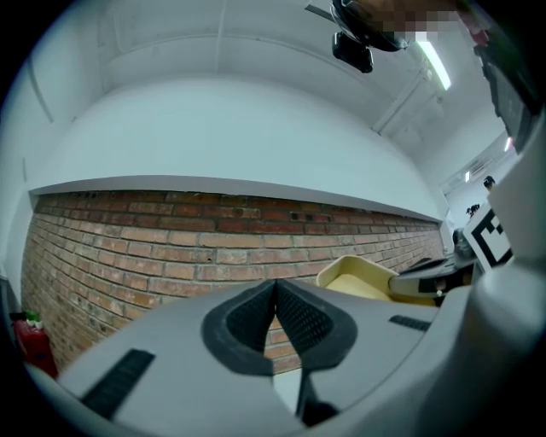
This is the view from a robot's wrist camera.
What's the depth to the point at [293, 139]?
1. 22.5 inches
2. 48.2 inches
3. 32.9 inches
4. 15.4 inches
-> 1. 22.5 inches
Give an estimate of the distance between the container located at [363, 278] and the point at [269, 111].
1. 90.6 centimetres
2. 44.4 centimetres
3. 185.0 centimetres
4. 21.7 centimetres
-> 1. 90.6 centimetres
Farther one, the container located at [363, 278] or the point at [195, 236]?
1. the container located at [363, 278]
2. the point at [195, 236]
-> 2. the point at [195, 236]
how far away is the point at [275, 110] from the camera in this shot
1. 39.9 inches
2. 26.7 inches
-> 2. 26.7 inches
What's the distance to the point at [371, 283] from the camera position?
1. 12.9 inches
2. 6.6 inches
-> 2. 6.6 inches
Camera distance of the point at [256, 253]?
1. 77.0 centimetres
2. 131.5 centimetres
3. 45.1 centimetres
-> 3. 45.1 centimetres
